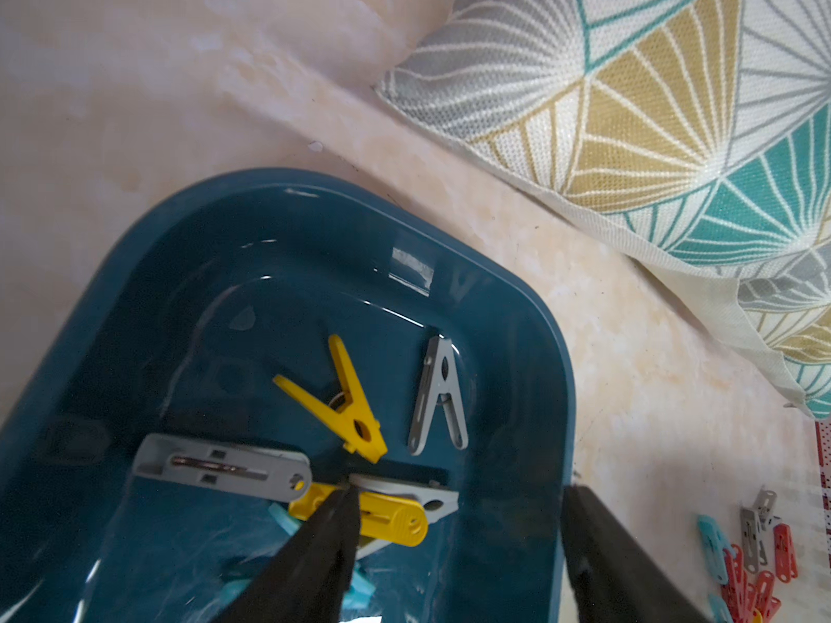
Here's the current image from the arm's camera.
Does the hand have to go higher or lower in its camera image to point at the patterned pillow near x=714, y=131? Up.
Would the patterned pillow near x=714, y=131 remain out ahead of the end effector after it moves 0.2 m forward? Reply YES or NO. NO.
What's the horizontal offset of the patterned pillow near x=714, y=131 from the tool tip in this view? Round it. Right 0.11 m.
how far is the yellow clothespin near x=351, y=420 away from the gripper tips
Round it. Around 0.07 m.
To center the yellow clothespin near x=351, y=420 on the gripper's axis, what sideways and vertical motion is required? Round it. Left 0.05 m and down 0.02 m.
